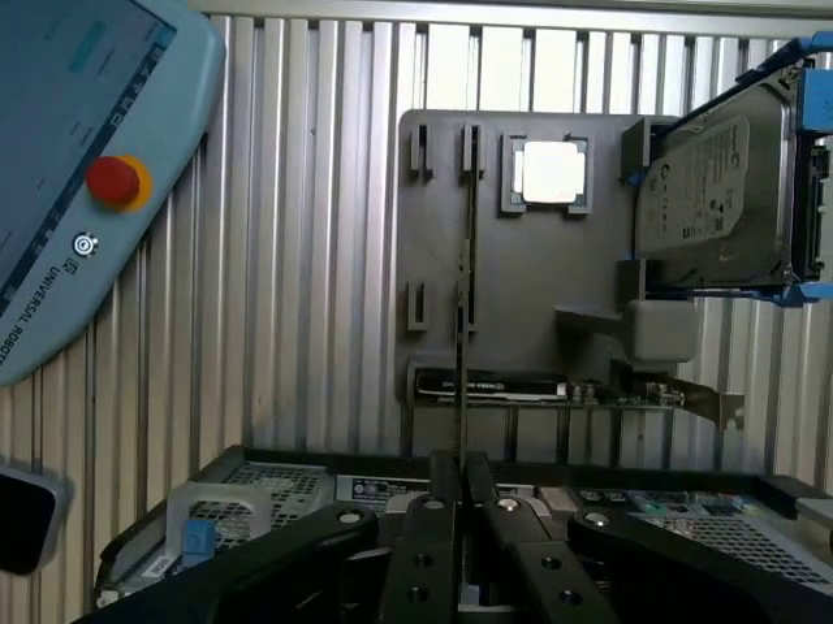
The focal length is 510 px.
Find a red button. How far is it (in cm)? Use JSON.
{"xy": [111, 178], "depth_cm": 32.2}
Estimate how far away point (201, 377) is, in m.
0.382
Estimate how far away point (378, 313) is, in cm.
38.2
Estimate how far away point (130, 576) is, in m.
0.227
